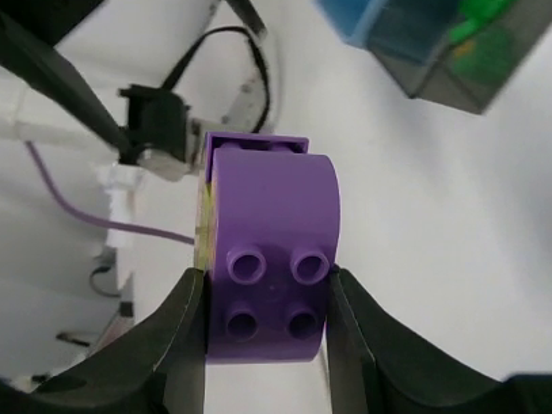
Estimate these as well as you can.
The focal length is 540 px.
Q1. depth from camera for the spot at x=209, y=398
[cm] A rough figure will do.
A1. Roughly 65 cm from the viewpoint.

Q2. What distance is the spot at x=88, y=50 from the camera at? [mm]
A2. Around 893 mm.

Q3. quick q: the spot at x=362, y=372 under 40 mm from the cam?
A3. No

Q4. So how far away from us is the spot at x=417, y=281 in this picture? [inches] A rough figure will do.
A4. Its depth is about 15 in.

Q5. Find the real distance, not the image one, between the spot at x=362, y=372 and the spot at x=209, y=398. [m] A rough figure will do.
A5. Looks like 0.60 m.

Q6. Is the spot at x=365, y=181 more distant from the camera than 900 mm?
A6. No

